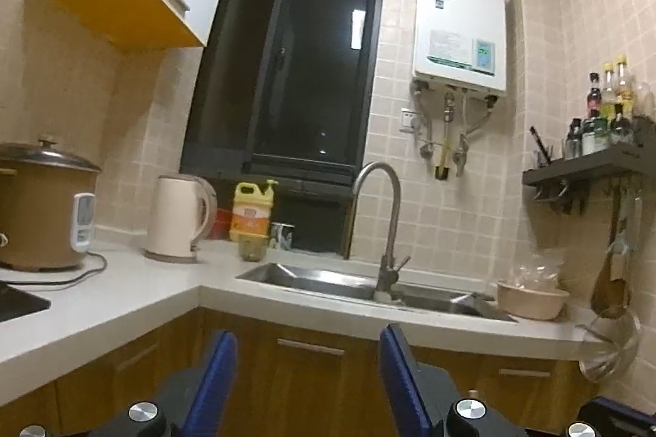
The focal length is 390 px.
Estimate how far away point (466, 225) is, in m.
1.34
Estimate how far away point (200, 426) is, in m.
0.08
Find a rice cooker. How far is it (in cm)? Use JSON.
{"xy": [38, 209], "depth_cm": 60.9}
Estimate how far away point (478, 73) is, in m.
1.17
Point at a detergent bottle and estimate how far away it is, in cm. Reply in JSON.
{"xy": [251, 209], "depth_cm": 144.1}
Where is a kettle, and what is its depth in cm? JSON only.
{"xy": [178, 215], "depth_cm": 103.4}
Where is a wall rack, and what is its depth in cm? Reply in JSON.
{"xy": [594, 166], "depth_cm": 69.8}
